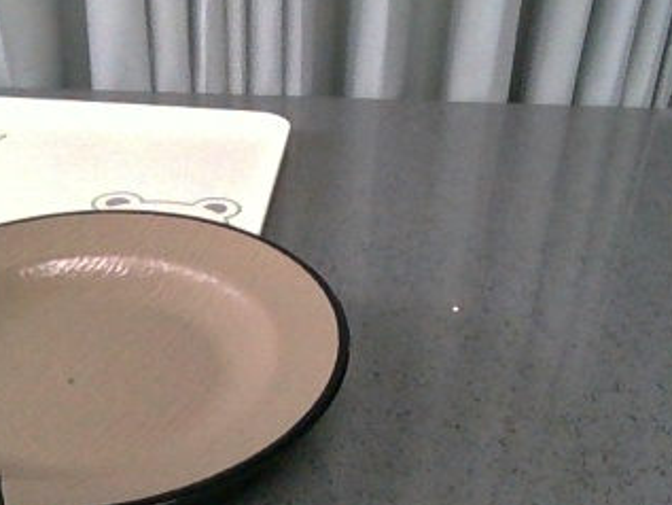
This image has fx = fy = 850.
larger camera distance the surface at 225,168 or the surface at 541,119 - The surface at 541,119
the surface at 232,346 depth (from camera) - 37.6 cm
distance between the surface at 541,119 and the surface at 119,399 - 54.3 cm
range to the surface at 263,255 - 41.1 cm
the surface at 452,289 distance from lens - 49.3 cm
depth at the surface at 119,399 - 35.3 cm
camera-to-surface at 20,130 distance - 69.2 cm
